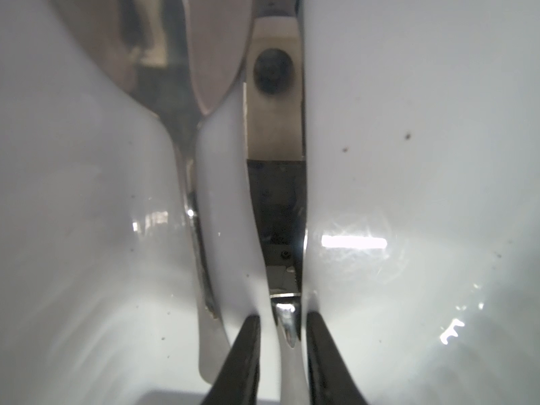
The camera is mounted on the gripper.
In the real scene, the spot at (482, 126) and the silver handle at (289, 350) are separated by 10 cm, point to point.
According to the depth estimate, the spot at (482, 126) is 6 cm from the camera.
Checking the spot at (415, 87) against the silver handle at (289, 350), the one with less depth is the spot at (415, 87).
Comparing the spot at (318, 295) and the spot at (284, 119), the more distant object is the spot at (318, 295).
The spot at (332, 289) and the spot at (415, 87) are 7 cm apart.
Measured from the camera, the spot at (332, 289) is 9 cm away.
